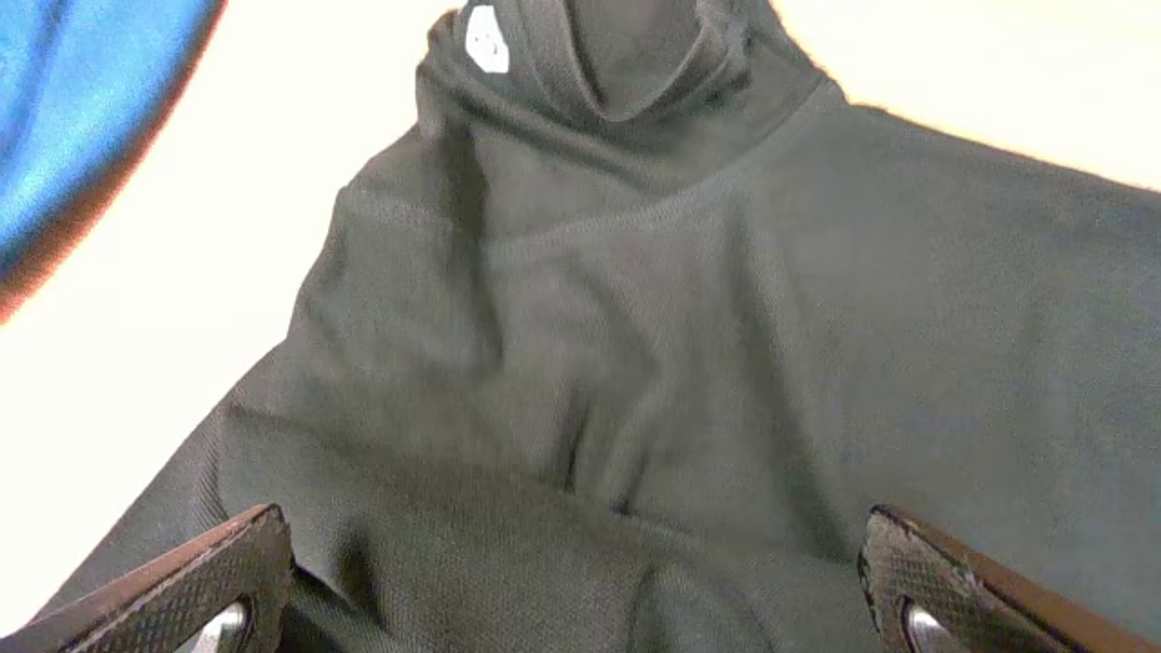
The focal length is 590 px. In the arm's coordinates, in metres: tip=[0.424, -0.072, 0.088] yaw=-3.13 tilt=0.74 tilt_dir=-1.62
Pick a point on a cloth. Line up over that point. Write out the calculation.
Cloth: pixel (708, 311)
Where the gripper would land: (560, 518)
Gap right in the picture ≈ 0.051 m
Gap up in the picture ≈ 0.069 m
Picture right, in the arm's axes = (cos(yaw), sin(yaw)) = (cos(-3.13), sin(-3.13)) = (-1.000, -0.012)
Picture up, in the arm's axes = (-sin(yaw), cos(yaw)) = (0.012, -1.000)
Move = gap right × picture right + gap up × picture up = 0.051 × (-1.000, -0.012) + 0.069 × (0.012, -1.000) = (-0.050, -0.070) m
Target = tip + move = (0.424, -0.072) + (-0.050, -0.070) = (0.374, -0.142) m
Length of the move = √((-0.050)² + (-0.070)²) = 0.086 m
Lined up before moving (within 0.02 m)? 0.086 ≥ 0.02, so no
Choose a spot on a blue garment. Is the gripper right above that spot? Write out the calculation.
Blue garment: pixel (95, 53)
Where the gripper would land: (560, 518)
Gap right in the picture ≈ -0.166 m
Gap up in the picture ≈ 0.153 m
Picture right, in the arm's axes = (cos(yaw), sin(yaw)) = (cos(-3.13), sin(-3.13)) = (-1.000, -0.012)
Picture up, in the arm's axes = (-sin(yaw), cos(yaw)) = (0.012, -1.000)
Move = gap right × picture right + gap up × picture up = -0.166 × (-1.000, -0.012) + 0.153 × (0.012, -1.000) = (0.168, -0.151) m
Target = tip + move = (0.424, -0.072) + (0.168, -0.151) = (0.592, -0.223) m
Length of the move = √(0.168² + (-0.151)²) = 0.226 m
Lined up (within 0.02 m)? 0.226 ≥ 0.02, so no
